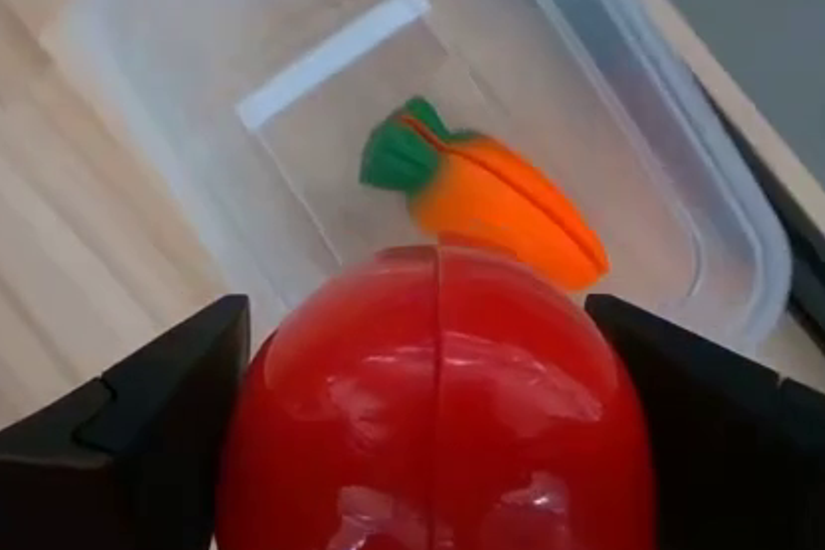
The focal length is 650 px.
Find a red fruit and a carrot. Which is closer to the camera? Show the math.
Red fruit: pixel (438, 437), depth ~ 7.0 cm
Carrot: pixel (482, 195), depth ~ 20.9 cm
Depths: 7.0 < 20.9
Answer: red fruit
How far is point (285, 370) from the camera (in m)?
0.079
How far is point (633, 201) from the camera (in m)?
0.254
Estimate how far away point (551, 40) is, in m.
0.254
